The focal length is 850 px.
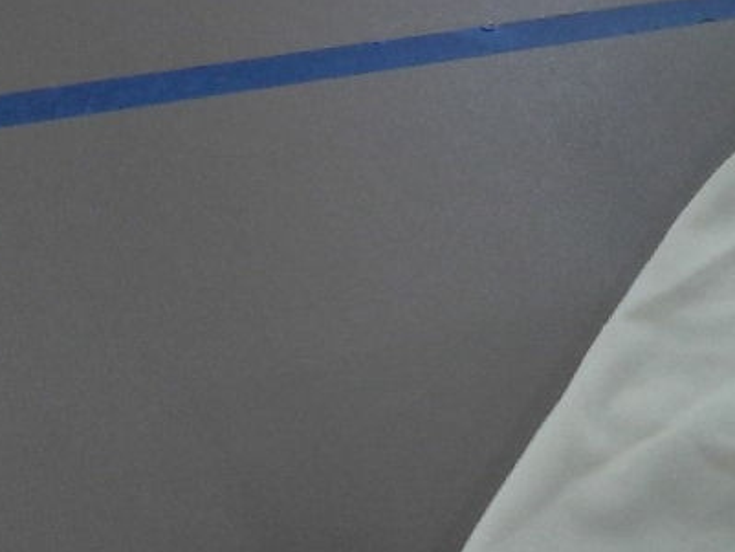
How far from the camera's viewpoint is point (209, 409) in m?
0.18

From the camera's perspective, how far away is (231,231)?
0.20 metres

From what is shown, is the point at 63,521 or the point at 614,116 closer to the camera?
the point at 63,521

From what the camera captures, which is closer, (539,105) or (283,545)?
(283,545)

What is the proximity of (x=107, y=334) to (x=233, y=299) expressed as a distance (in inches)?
1.11

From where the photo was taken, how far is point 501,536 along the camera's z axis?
0.561 feet

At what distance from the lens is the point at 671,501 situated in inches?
6.95

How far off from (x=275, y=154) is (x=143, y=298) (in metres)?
0.05

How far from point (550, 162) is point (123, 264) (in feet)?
0.35

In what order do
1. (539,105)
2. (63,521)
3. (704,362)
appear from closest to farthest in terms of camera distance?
(63,521), (704,362), (539,105)

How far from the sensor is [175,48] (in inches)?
8.76

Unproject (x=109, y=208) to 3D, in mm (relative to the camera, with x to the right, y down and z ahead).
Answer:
(-60, -16, 199)

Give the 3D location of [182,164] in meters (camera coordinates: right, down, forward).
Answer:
(-0.044, -0.027, 0.207)

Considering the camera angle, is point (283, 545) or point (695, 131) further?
point (695, 131)

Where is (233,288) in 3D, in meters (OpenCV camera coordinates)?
(-0.030, 0.003, 0.193)

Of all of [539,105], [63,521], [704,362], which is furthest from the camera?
[539,105]

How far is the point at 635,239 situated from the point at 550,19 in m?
0.07

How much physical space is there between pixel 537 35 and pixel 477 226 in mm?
65

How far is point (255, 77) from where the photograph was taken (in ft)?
0.72

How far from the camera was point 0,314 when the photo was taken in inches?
7.28

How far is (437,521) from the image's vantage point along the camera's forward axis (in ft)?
0.57

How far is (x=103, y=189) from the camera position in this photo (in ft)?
0.66

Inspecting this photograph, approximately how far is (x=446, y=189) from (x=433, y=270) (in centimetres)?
2.3
